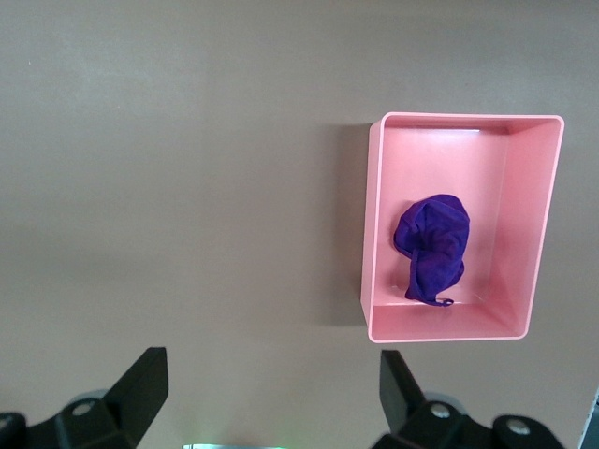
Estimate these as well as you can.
Wrist-cam up/down from the tool axis toward the wrinkled deep purple cloth seen at 433,228:
up
gripper advance to level with the wrinkled deep purple cloth seen at 433,228:
38.3 centimetres
